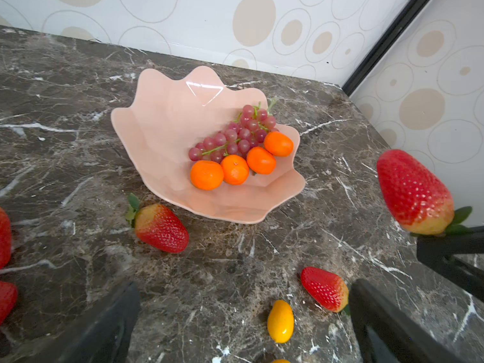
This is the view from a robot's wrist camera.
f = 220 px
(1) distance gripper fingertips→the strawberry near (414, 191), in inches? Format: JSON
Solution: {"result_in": 5.2}
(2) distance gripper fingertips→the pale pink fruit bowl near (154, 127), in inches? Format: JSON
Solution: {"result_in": 10.0}
